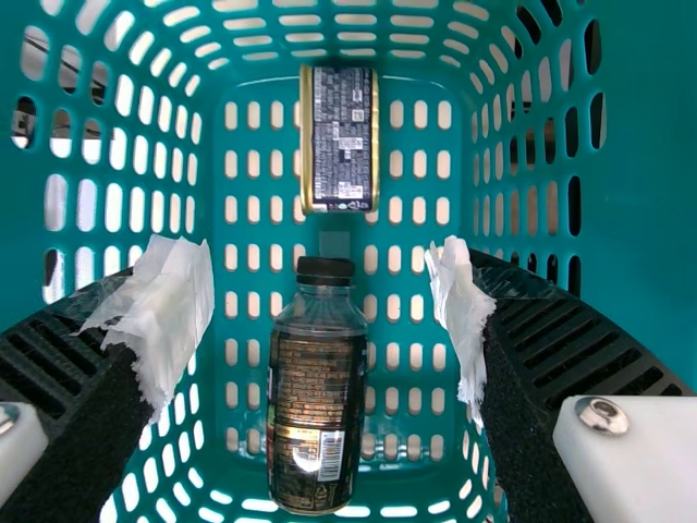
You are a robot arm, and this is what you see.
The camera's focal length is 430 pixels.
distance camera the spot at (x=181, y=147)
29.0 centimeters
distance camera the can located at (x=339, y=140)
27.1 centimeters
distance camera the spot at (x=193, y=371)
31.0 centimeters
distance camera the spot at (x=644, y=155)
14.1 centimeters
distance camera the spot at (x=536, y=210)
21.2 centimeters
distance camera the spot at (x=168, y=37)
25.1 centimeters
